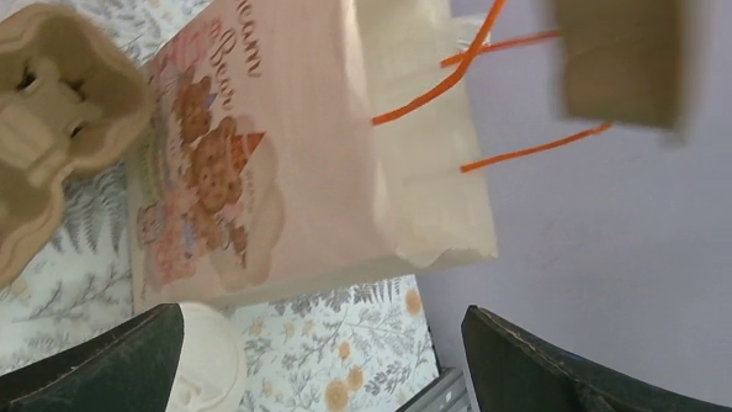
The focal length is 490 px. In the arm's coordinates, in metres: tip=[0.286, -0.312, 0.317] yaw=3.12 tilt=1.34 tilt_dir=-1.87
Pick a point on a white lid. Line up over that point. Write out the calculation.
White lid: at (207, 390)
Spot straight below the gripper: (6, 372)
Error right in the image: about 0.084 m
Error up in the image: about -0.011 m
Image right, in the arm's axes = (cos(yaw), sin(yaw)) = (cos(3.12), sin(3.12)) = (-1.000, 0.022)
Image up, in the arm's axes = (-sin(yaw), cos(yaw)) = (-0.022, -1.000)
Move = error right * image right + error up * image up = 0.084 * (-1.000, 0.022) + (-0.011) * (-0.022, -1.000) = (-0.084, 0.013) m
Target = tip + move = (0.286, -0.312) + (-0.084, 0.013) = (0.202, -0.299) m
Length of the move = sqrt((-0.084)^2 + 0.013^2) = 0.085 m
Lined up already (within 0.02 m)? 0.085 >= 0.02, so no
